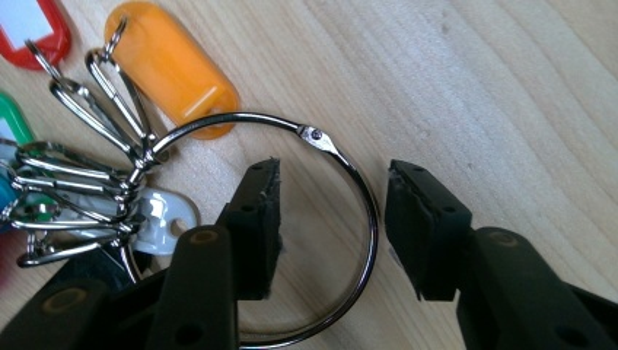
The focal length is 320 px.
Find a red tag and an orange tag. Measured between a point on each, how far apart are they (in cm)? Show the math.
Red tag: pixel (32, 22), depth ≈ 9.6 cm
Orange tag: pixel (159, 56), depth ≈ 9.8 cm
Gap in the image plane ≈ 3.9 cm
Depth gap = 9.8 - 9.6 = 0.2 cm
Straight-line distance = √(gap in the image plane² + depth gap²) = √(3.9² + 0.2²) = 3.9 cm
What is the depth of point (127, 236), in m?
0.11
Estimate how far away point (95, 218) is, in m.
0.10
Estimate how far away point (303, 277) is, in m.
0.12
